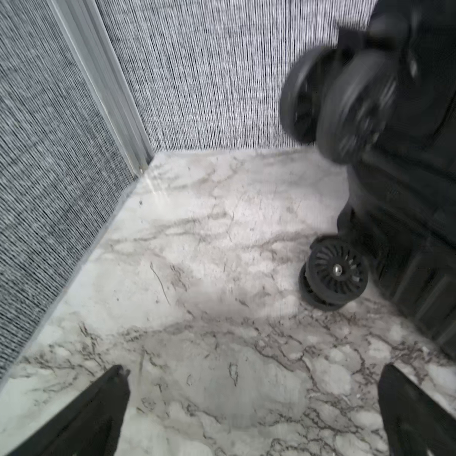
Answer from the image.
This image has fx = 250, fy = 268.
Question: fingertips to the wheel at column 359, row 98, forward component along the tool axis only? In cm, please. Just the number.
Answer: 7.7

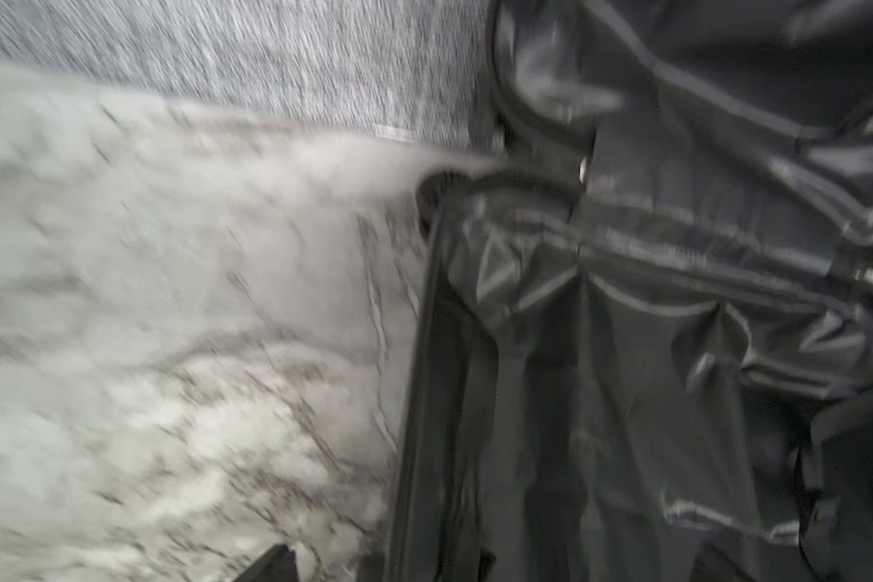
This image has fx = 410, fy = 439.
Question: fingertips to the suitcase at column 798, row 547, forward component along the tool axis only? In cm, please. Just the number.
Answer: 17.0

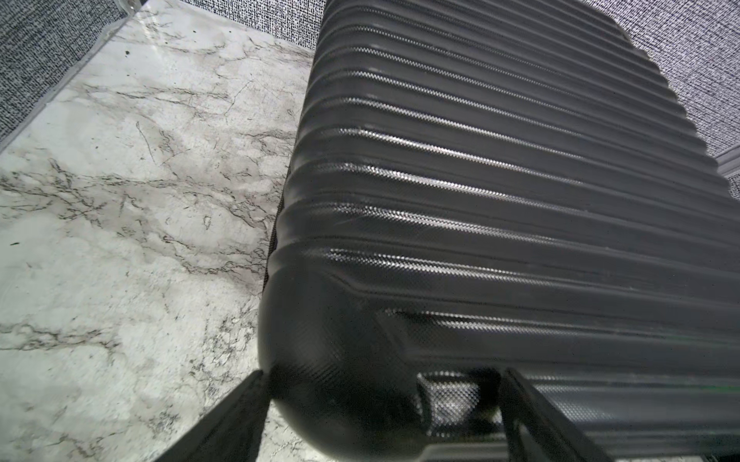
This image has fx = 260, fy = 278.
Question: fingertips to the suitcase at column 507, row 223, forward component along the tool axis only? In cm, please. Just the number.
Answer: 5.6

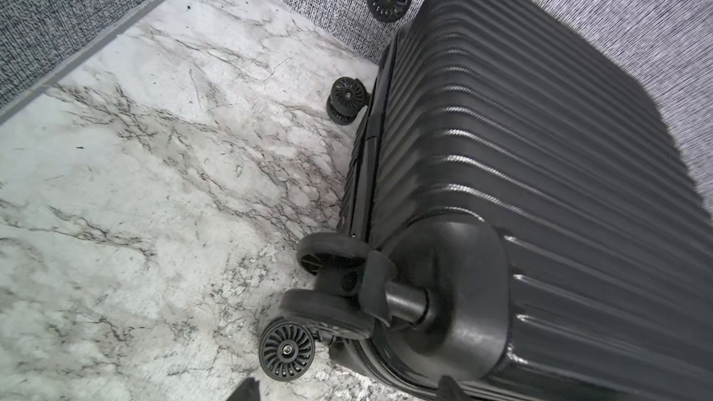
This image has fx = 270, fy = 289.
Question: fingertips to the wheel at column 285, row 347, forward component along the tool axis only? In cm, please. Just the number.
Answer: 12.5

